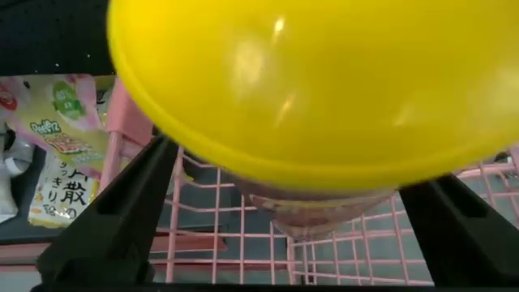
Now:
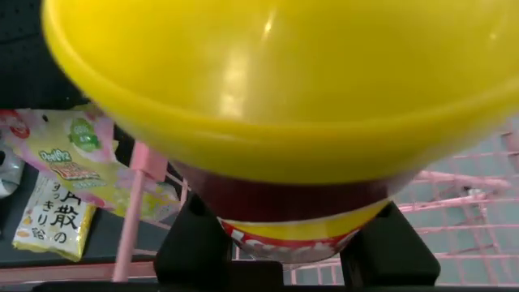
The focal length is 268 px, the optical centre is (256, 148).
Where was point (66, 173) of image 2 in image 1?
[63, 147]
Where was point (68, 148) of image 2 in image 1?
[56, 118]
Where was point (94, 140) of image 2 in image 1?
[77, 106]
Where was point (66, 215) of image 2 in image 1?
[74, 191]
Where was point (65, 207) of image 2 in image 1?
[73, 183]
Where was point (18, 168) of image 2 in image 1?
[29, 147]
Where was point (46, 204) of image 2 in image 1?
[55, 181]
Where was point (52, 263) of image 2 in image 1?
hidden
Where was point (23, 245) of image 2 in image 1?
[38, 221]
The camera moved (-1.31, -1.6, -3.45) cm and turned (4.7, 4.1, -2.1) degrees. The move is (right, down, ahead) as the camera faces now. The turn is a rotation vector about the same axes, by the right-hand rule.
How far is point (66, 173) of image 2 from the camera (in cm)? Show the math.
Same point in image 1: (63, 147)
Lens distortion: small
With the camera's turn undone = (63, 147) rotated by (-4.7, -4.1, 2.1) degrees = (32, 162)
Shift in x = 32 - 66 = -34 px
Pixels from centre = 32 - 256 = -224 px
Depth = (focal length × move right - pixels from centre × move ahead) / shift = (268 × (-1.31) - (-224) × (-3.45)) / (-34) = (-351.08 - 772.8) / (-34) = -1123.88 / (-34) = 33.1 cm
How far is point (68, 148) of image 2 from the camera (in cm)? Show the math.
Same point in image 1: (56, 118)
Lens distortion: small
With the camera's turn undone = (56, 118) rotated by (-4.7, -4.1, 2.1) degrees = (27, 131)
Shift in x = 27 - 68 = -41 px
Pixels from centre = 27 - 256 = -229 px
Depth = (focal length × move right - pixels from centre × move ahead) / shift = (268 × (-1.31) - (-229) × (-3.45)) / (-41) = (-351.08 - 790.05) / (-41) = -1141.13 / (-41) = 27.8 cm
